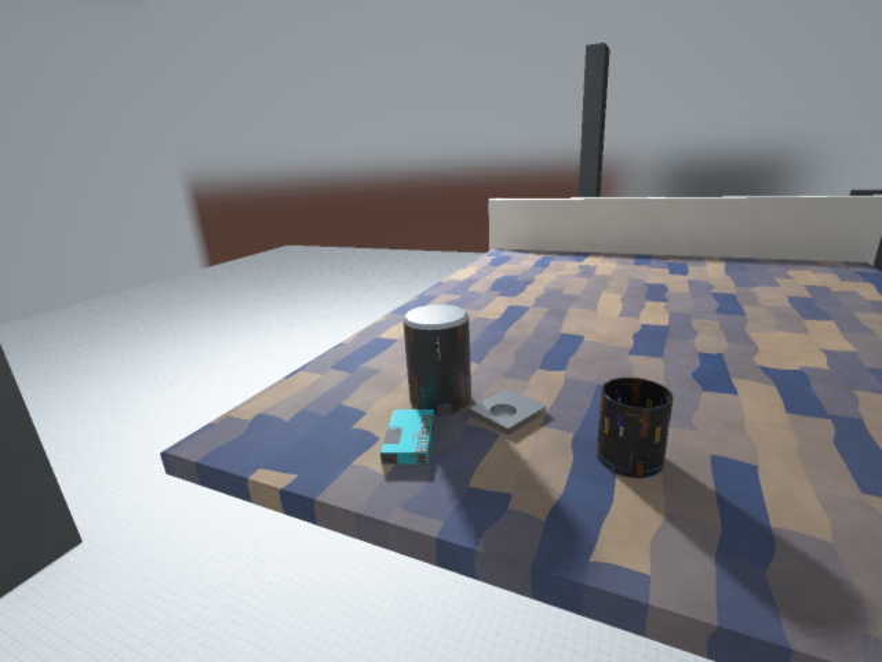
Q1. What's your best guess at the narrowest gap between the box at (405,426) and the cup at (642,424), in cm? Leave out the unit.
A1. 16

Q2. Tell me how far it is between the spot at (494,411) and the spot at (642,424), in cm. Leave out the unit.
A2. 17

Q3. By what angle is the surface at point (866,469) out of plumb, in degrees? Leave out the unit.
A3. 90

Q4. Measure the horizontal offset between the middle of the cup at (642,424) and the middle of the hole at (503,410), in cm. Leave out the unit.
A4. 14

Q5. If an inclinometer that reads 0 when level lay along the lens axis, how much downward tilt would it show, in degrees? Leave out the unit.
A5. 21

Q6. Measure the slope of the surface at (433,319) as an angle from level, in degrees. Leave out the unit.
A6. 2

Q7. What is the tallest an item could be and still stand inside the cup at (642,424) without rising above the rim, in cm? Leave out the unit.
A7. 6

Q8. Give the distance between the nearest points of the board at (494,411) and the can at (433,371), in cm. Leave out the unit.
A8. 1

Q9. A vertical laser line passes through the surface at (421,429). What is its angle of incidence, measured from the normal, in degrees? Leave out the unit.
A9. 0

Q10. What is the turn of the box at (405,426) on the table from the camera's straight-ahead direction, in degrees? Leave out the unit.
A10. 5

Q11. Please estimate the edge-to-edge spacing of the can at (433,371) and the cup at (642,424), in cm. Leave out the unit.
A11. 15

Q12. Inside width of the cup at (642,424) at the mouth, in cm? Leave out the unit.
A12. 5

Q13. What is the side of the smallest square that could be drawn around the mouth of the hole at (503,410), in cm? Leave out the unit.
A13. 3

